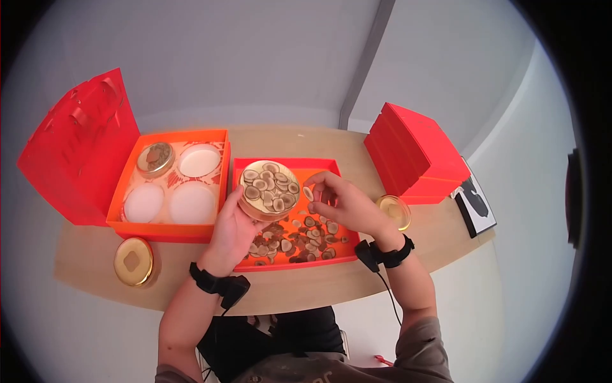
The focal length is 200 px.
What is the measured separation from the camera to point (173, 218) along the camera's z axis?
398 mm

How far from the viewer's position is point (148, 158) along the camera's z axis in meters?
0.433

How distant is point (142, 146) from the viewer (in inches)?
17.51

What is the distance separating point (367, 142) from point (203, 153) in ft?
1.875

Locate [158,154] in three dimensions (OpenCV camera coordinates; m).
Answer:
(-0.335, -0.119, 0.441)

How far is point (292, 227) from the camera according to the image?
468mm

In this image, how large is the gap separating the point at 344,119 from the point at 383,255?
1.163m

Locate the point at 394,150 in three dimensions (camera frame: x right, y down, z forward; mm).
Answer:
(346, -149, 525)

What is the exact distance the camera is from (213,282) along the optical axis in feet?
0.957

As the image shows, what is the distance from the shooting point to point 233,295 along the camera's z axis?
0.303m

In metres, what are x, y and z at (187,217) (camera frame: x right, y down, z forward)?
(-0.216, 0.043, 0.406)

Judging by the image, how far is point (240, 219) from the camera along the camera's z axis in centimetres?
35.1

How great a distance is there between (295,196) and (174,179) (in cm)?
30.4

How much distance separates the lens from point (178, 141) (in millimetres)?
494

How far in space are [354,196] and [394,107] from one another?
1.499 feet

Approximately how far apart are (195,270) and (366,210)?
0.304 meters

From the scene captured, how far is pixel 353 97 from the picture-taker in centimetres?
108.6
